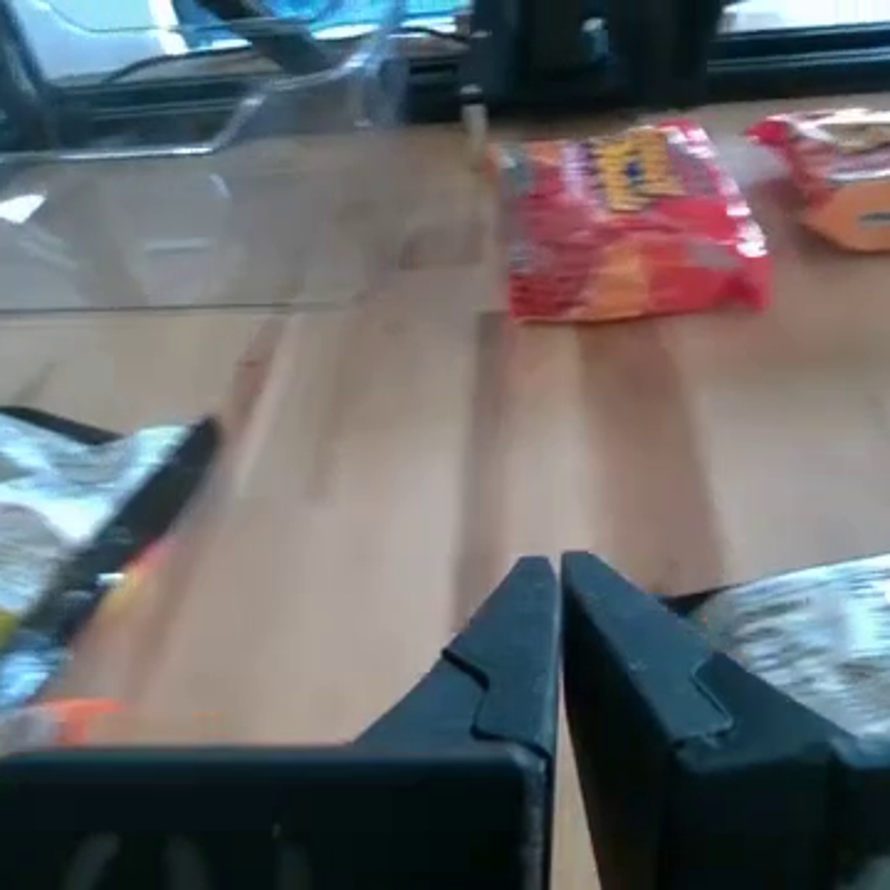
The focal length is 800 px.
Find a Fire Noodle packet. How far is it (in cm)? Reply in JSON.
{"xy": [631, 233], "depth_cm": 34.3}
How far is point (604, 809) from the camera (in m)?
0.079
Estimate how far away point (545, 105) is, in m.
0.509
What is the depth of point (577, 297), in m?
0.342
